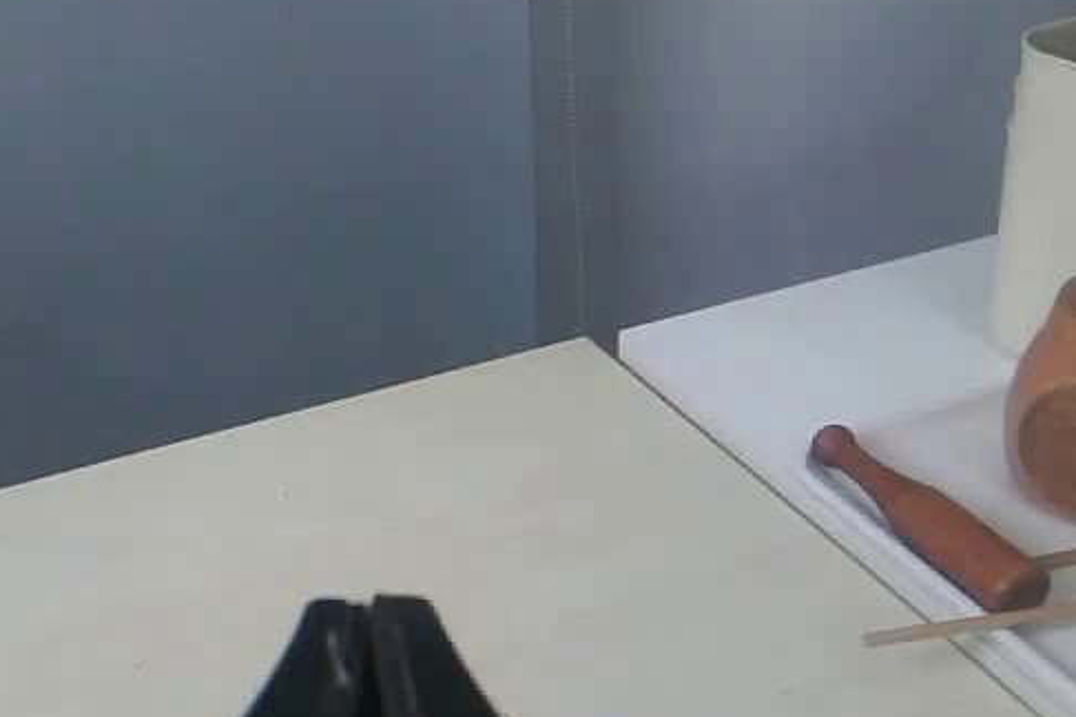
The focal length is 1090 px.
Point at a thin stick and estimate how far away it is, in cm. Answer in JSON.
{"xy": [984, 620], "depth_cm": 48.8}
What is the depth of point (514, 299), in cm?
109.9
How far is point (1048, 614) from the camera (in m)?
0.490
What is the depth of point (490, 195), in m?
1.039
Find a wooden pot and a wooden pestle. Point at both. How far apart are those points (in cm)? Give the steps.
Wooden pot: pixel (1057, 406), depth ≈ 53.6 cm
Wooden pestle: pixel (926, 514), depth ≈ 53.5 cm
Difference in the image plane ≈ 8.3 cm
Depth difference = 53.6 - 53.5 = 0.1 cm
Straight-line distance = √(difference in the image plane² + depth difference²) = √(8.3² + 0.1²) = 8.3 cm
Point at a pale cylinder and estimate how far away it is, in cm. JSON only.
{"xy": [1046, 178], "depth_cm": 63.1}
